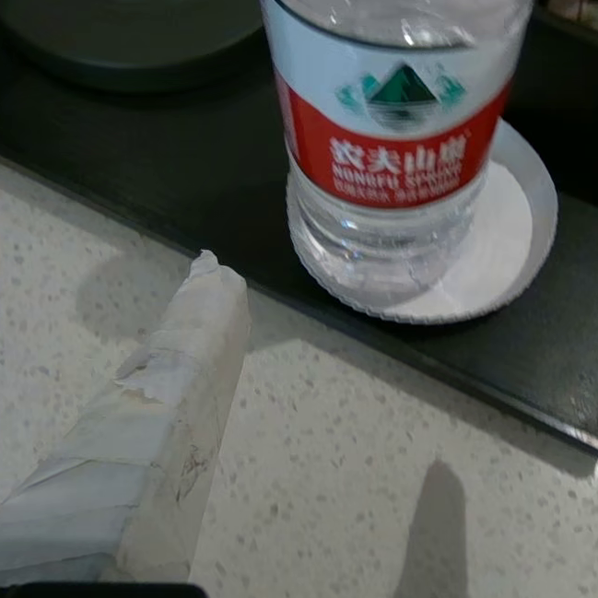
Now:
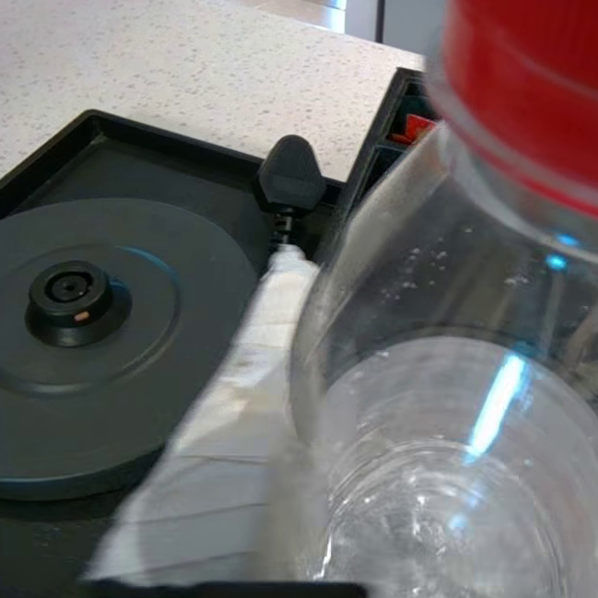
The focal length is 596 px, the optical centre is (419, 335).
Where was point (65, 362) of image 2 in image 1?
out of view
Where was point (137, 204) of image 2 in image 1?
out of view
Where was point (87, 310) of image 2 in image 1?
out of view
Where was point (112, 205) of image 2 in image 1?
out of view
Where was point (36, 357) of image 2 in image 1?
out of view
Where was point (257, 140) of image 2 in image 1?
out of view
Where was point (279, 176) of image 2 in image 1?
out of view
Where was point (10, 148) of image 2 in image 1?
out of view
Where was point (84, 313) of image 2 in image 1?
out of view
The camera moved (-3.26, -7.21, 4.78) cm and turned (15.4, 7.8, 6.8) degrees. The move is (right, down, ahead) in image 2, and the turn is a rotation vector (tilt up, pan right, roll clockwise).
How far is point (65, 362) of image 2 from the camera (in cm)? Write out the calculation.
Same point in image 1: out of view, so can't triangulate
Estimated depth ≈ 19.4 cm
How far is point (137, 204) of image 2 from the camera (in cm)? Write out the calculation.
Same point in image 1: out of view, so can't triangulate
Estimated depth ≈ 24.1 cm
